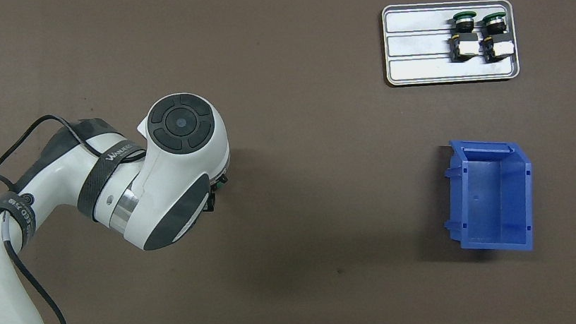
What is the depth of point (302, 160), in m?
0.85
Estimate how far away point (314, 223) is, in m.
0.84
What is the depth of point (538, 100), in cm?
86.7
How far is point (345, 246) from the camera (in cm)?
84.4
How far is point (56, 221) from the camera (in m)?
0.84
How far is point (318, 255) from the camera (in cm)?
84.1
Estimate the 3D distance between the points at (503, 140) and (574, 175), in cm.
13.8
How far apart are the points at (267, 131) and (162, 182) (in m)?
0.38
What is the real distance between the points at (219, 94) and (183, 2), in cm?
18.4
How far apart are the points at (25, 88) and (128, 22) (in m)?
0.22
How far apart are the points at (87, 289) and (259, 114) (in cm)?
42.6
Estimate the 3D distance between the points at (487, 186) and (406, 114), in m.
0.19
